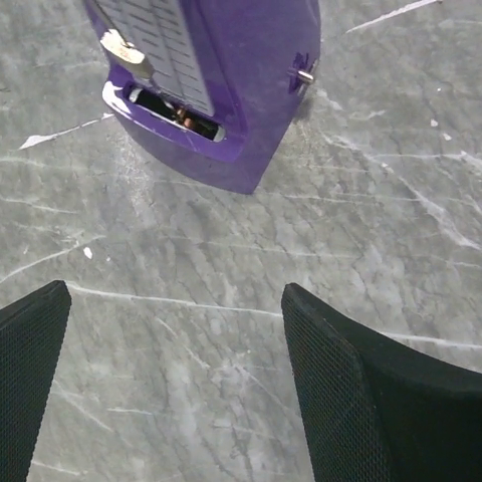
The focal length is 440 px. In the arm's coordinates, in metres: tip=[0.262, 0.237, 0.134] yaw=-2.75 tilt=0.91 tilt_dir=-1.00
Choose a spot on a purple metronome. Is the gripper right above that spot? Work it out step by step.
Purple metronome: pixel (211, 59)
Spot straight below the gripper: (226, 272)
Error right in the image ≈ 0.012 m, ignoring height (the point only appears left of the landing spot because of the viewpoint)
Error up in the image ≈ 0.083 m
Image right, in the arm's axes = (cos(yaw), sin(yaw)) = (cos(-2.75), sin(-2.75)) = (-0.924, -0.382)
Image up, in the arm's axes = (-sin(yaw), cos(yaw)) = (0.382, -0.924)
Move = error right × image right + error up × image up = 0.012 × (-0.924, -0.382) + 0.083 × (0.382, -0.924) = (0.021, -0.081) m
Goal = tip + move = (0.262, 0.237) + (0.021, -0.081) = (0.283, 0.156) m
Distance to move = √(0.021² + (-0.081)²) = 0.084 m
Lined up (within 0.02 m)? 0.084 ≥ 0.02, so no
